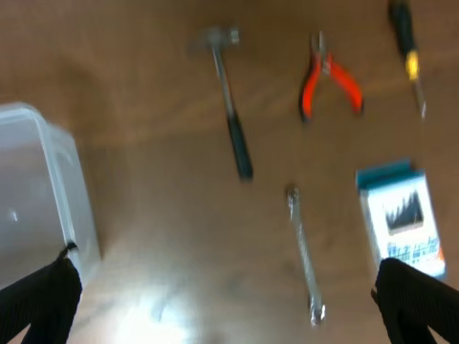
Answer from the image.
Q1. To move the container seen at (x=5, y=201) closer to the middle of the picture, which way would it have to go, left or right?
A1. right

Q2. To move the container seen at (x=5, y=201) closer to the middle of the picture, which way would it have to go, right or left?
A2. right

